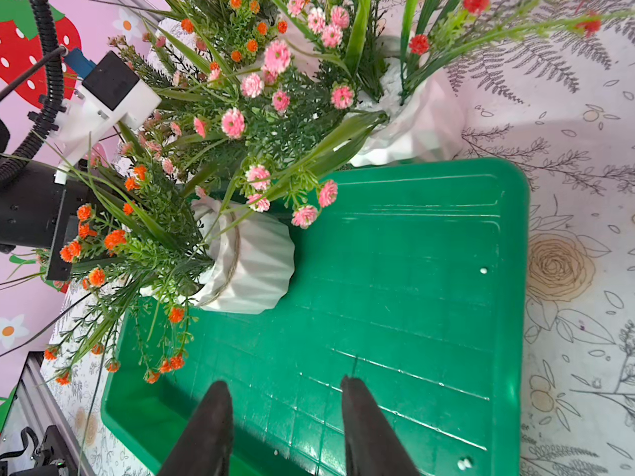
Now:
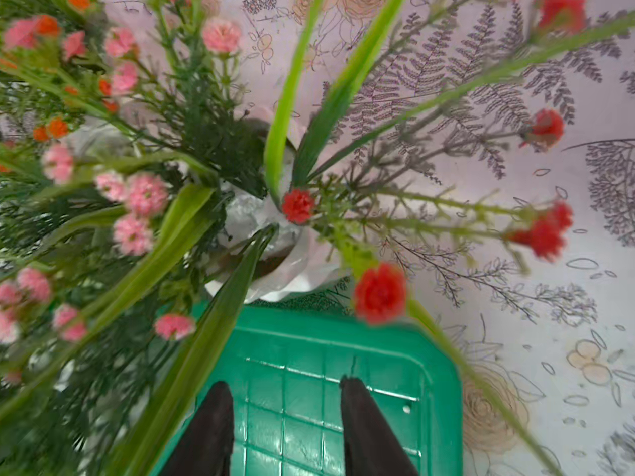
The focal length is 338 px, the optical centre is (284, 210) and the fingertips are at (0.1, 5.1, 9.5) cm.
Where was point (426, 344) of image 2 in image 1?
[500, 163]
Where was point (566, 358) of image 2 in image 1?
[631, 219]
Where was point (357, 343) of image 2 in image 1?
[447, 175]
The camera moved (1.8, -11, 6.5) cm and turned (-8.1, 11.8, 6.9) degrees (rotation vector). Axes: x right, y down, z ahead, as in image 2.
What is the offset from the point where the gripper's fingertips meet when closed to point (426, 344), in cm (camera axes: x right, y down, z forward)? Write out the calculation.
Match in image 1: (500, 163)
Lens distortion: small
Corrected for the turn = (500, 163) rotated by (8.1, -11.8, -6.9) degrees = (408, 100)
Parallax in y = 100 - 344 = -244 px
Pixels from centre = 100 - 210 = -110 px
Depth = (focal length · move down - pixels from centre · move ahead) / parallax = (338 · (-11) - (-110) · 6.5) / (-244) = (-3718 - (-715)) / (-244) = -3003 / (-244) = 12.3 cm
Right of the camera ≈ 5.2 cm
Down from the camera ≈ 4.5 cm
From the fingertips = (right, down, depth) - fingertips = (5.2, 4.5, 12.3) - (0.1, 5.1, 9.5) = (5.1, -0.6, 2.8) cm
Is that point where the fingertips would close? no
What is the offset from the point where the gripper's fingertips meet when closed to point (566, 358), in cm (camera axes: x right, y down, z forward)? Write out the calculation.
Match in image 1: (631, 219)
Lens distortion: small
Corrected for the turn = (631, 219) rotated by (8.1, -11.8, -6.9) degrees = (511, 141)
Parallax in y = 141 - 358 = -217 px
Pixels from centre = 141 - 210 = -69 px
Depth = (focal length · move down - pixels from centre · move ahead) / parallax = (338 · (-11) - (-69) · 6.5) / (-217) = (-3718 - (-448.5)) / (-217) = -3269.5 / (-217) = 15.1 cm
Right of the camera ≈ 12.7 cm
Down from the camera ≈ 6.2 cm
From the fingertips = (right, down, depth) - fingertips = (12.7, 6.2, 15.1) - (0.1, 5.1, 9.5) = (12.6, 1.1, 5.6) cm
Is that point where the fingertips would close? no
